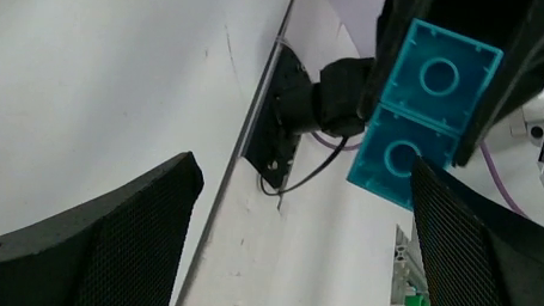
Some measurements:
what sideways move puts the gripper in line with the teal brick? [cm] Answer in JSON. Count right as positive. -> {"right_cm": 4.3}
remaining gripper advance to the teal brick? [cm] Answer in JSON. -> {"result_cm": 2.1}
